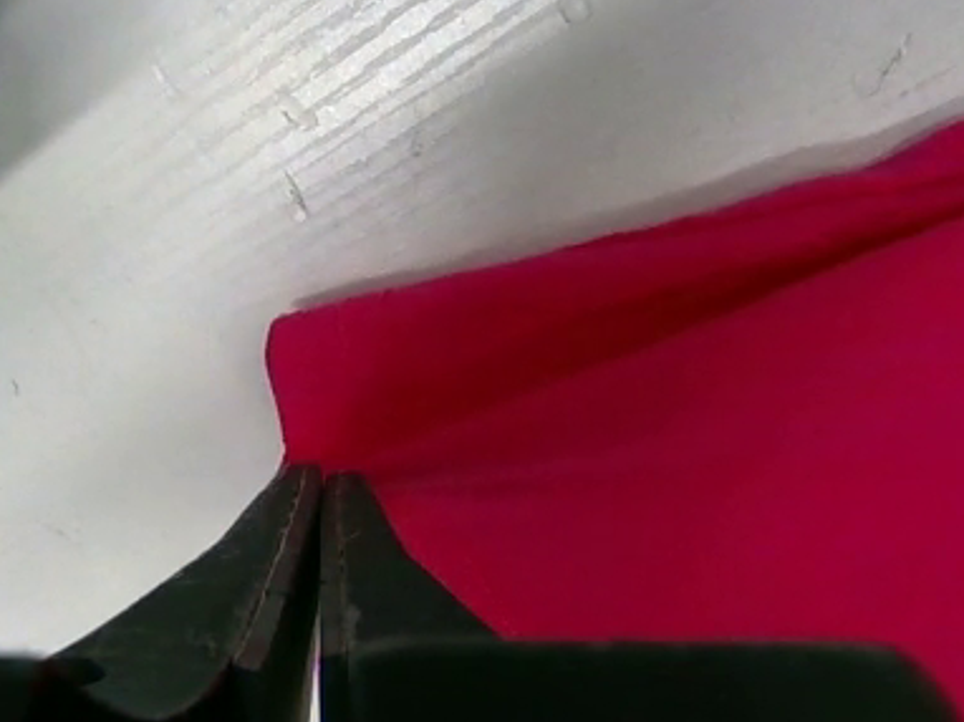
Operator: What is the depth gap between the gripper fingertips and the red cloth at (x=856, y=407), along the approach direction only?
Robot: Looks like 0.011 metres.
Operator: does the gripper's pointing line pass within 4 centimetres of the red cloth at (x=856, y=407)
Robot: no
